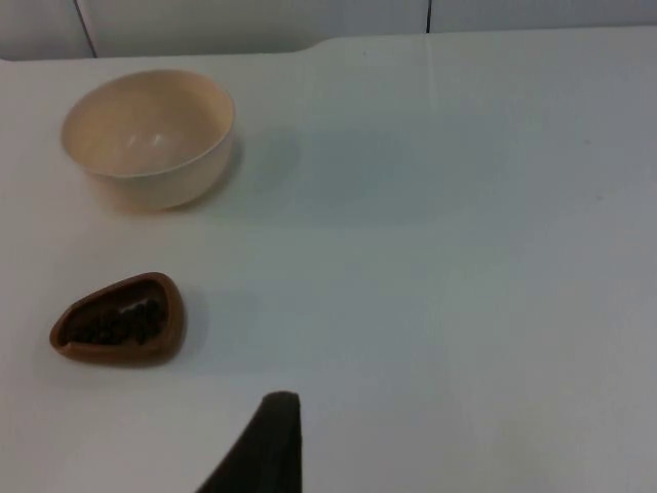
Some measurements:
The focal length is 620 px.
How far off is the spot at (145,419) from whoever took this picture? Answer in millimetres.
430
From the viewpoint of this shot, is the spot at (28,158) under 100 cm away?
yes
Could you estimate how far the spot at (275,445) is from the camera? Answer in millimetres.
95
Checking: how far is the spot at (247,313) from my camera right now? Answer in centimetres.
48.3
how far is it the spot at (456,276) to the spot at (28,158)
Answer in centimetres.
43.0
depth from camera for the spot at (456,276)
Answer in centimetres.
49.6
